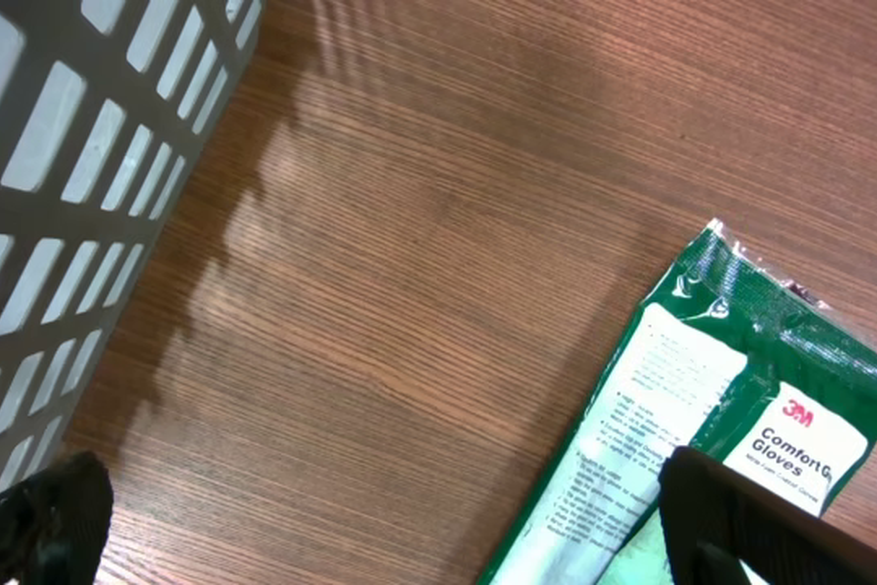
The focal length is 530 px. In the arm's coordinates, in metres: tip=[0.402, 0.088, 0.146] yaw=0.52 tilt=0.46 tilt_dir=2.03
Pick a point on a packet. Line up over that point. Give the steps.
Packet: pixel (739, 379)
Spot straight below the gripper: (376, 366)
Offset right in the image ~ 0.170 m
Offset up in the image ~ -0.004 m
Image right, in the arm's axes = (cos(yaw), sin(yaw)) = (cos(0.52), sin(0.52)) = (0.868, 0.497)
Image up, in the arm's axes = (-sin(yaw), cos(yaw)) = (-0.497, 0.868)
Move = offset right * image right + offset up * image up = 0.170 * (0.868, 0.497) + (-0.004) * (-0.497, 0.868) = (0.150, 0.081) m
New position = tip + move = (0.402, 0.088) + (0.150, 0.081) = (0.552, 0.169) m
Length of the move = sqrt(0.150**2 + 0.081**2) = 0.170 m
Lined up to begin with (within 0.02 m)? 0.170 >= 0.02, so no
